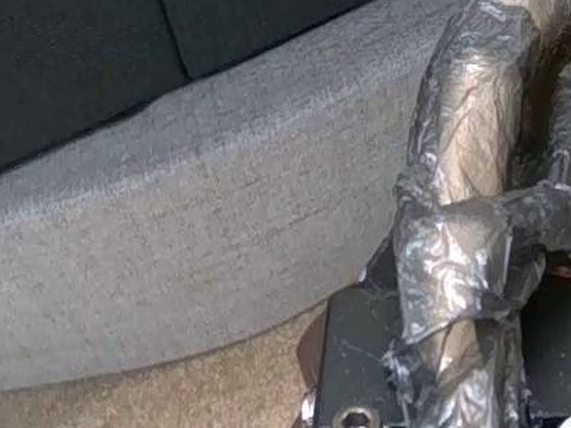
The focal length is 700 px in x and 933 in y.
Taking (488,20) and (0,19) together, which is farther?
(0,19)

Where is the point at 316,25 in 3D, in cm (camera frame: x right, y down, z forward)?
(2.0, -8.4, 41.8)

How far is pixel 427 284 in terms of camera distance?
0.11 m

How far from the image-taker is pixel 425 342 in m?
0.10

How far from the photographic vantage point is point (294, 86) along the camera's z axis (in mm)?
423

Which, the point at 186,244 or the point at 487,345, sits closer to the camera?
the point at 487,345

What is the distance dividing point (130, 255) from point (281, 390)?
133 mm

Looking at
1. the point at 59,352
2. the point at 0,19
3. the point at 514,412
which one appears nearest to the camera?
the point at 514,412

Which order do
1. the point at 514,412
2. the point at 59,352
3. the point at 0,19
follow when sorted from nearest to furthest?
the point at 514,412 → the point at 0,19 → the point at 59,352

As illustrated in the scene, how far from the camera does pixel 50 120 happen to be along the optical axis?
1.319 ft

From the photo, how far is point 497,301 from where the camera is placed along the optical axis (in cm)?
10.4

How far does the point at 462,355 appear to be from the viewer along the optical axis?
102 mm

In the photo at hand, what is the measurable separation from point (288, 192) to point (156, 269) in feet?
0.30

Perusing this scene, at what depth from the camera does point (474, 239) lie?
0.349ft

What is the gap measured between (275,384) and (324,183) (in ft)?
0.41

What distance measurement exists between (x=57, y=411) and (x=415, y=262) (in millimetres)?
448

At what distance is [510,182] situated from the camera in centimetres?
11.8

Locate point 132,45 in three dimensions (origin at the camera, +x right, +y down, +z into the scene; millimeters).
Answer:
(-79, -68, 391)

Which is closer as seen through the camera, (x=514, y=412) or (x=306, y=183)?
(x=514, y=412)

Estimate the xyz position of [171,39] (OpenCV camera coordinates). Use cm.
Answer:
(-6.0, -7.1, 39.6)

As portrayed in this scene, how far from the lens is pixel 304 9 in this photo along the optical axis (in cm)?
40.7

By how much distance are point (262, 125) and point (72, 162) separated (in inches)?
4.24
